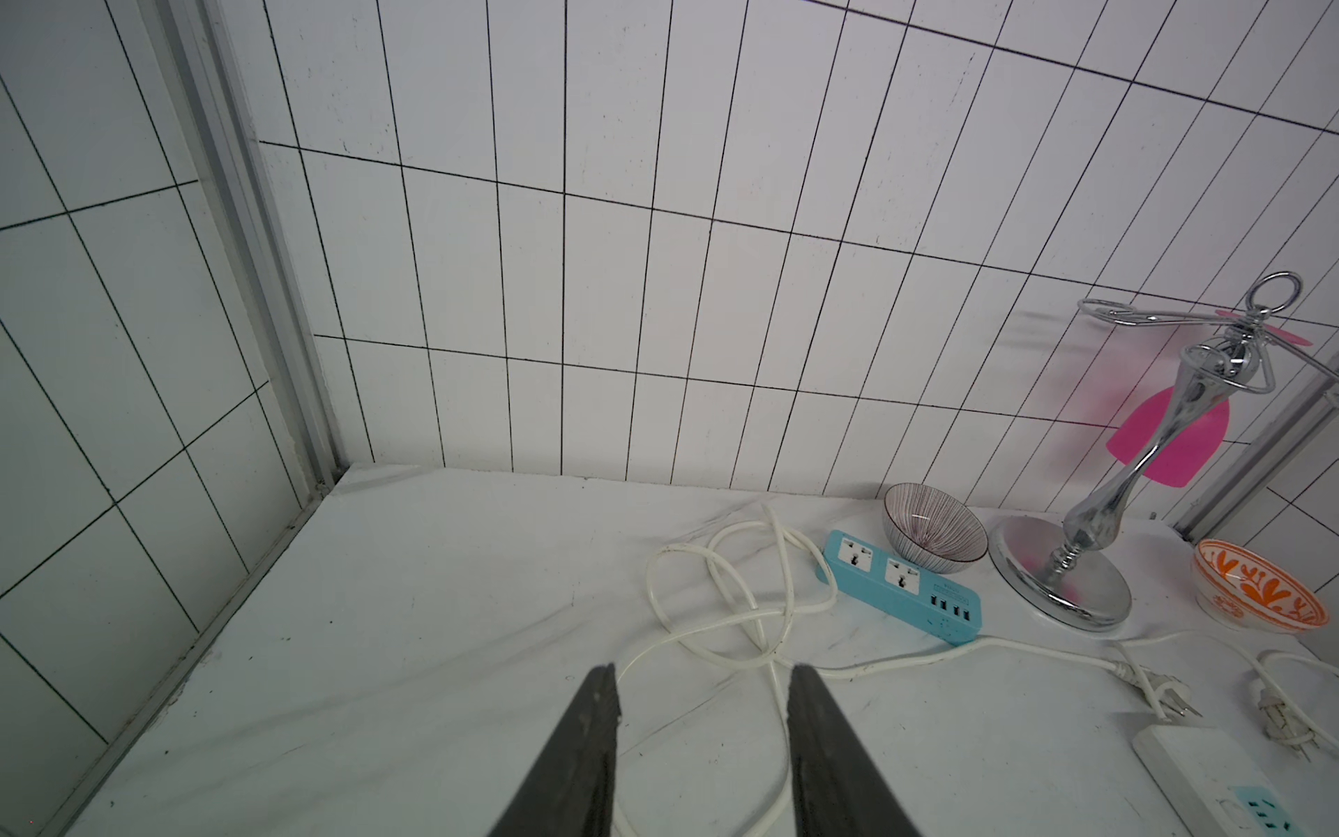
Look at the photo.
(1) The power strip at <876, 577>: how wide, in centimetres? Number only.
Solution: 5.5
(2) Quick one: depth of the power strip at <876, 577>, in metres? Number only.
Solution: 0.471
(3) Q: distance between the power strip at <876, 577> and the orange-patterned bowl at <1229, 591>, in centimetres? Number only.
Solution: 41.4
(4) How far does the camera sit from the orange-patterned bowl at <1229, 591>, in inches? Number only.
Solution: 20.4
